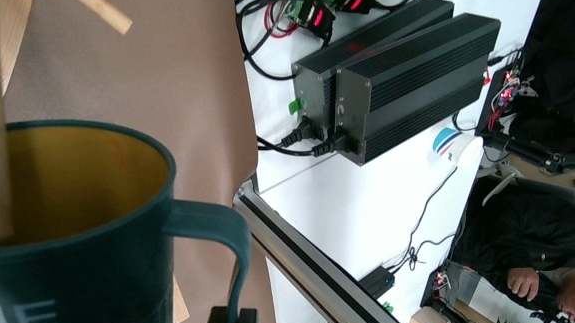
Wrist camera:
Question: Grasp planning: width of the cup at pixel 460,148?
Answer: 60 millimetres wide.

